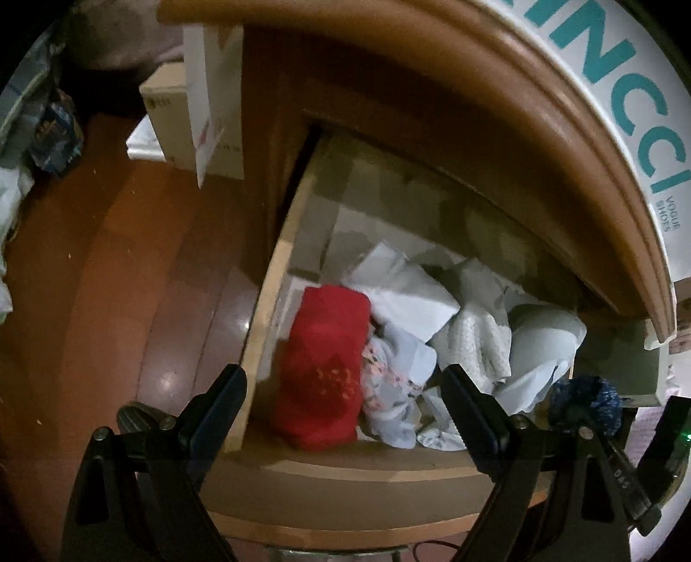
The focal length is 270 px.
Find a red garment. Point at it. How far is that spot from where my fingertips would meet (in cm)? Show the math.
Where the fingertips would meet: pixel (343, 363), depth ≈ 13.1 cm
Red garment: pixel (320, 395), depth ≈ 17.9 cm
Forward = object depth - fingertip depth = 17.9 - 13.1 = 4.8 cm
Right of the fingertips ≈ -1.7 cm
Down from the fingertips ≈ 3.7 cm
Distance = sqrt(forward^2 + right^2 + down^2) = sqrt(4.8^2 + (-1.7)^2 + 3.7^2) = 6.3 cm
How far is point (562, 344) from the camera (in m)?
0.17
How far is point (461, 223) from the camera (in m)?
0.30
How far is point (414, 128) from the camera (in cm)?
9.6
